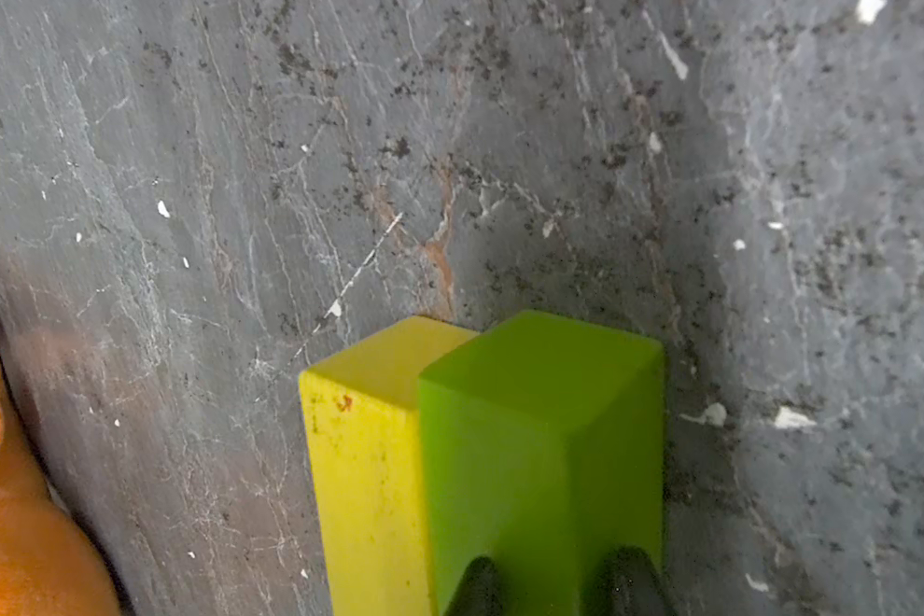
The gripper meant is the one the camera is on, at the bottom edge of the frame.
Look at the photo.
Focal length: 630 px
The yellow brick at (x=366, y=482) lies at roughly 11 cm from the camera.
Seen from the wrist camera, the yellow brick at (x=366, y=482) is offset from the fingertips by 3 cm to the left.
